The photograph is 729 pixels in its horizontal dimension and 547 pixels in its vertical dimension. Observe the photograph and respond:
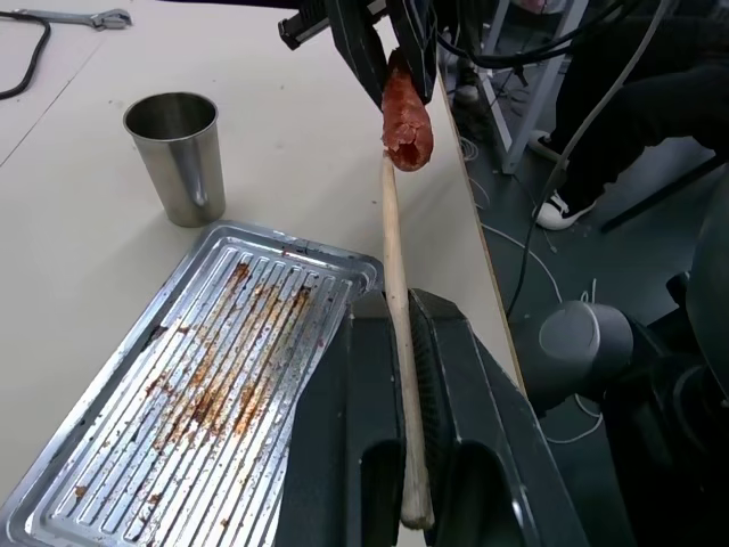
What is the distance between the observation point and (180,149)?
320 millimetres

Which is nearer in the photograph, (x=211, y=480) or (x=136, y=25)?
(x=211, y=480)

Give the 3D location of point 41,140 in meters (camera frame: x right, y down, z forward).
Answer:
(-0.315, -0.133, 0.437)

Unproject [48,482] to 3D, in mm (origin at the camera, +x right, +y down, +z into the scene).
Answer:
(-165, 110, 234)

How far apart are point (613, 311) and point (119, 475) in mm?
466

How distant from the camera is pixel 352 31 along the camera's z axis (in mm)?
176

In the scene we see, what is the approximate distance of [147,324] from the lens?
0.30 m

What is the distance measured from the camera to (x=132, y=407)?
26.4 cm

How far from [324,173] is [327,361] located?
0.38 meters

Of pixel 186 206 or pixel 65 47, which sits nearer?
pixel 186 206

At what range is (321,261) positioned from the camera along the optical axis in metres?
0.36

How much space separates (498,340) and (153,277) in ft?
0.85

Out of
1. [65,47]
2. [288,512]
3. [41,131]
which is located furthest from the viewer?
[65,47]

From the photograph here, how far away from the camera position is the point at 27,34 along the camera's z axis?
586mm

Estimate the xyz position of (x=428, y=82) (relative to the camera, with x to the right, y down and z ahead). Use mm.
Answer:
(28, -79, 183)

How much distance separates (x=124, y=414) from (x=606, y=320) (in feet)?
1.44

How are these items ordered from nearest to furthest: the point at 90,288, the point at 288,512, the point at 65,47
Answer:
the point at 288,512 < the point at 90,288 < the point at 65,47

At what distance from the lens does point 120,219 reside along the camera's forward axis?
378 millimetres

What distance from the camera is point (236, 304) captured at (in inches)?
12.73

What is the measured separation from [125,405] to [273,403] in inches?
3.42

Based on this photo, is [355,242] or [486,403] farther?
[355,242]

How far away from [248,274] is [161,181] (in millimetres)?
98

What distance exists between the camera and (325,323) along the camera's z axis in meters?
0.32
